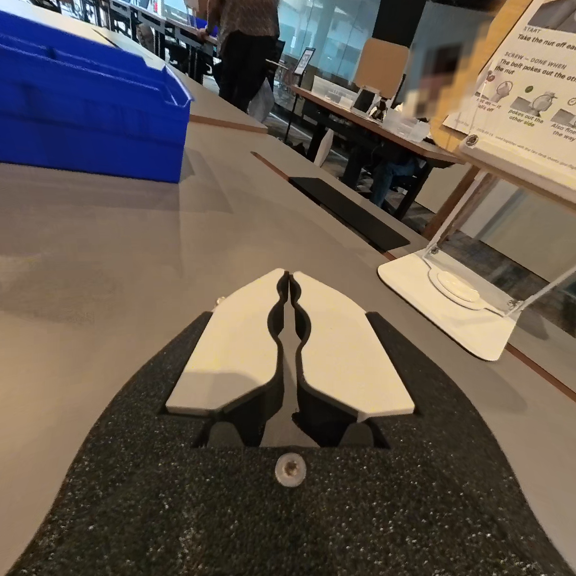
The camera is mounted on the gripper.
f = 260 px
estimated 3D distance, the spot at pixel (268, 320) to the spot at pixel (36, 349): 15.7 cm
estimated 3D distance, the spot at pixel (204, 360) to the spot at pixel (21, 25): 53.6 cm
estimated 3D distance, the spot at pixel (434, 457) to the spot at pixel (379, 35): 220.0 cm
depth reading for the spot at pixel (434, 457): 5.3 cm
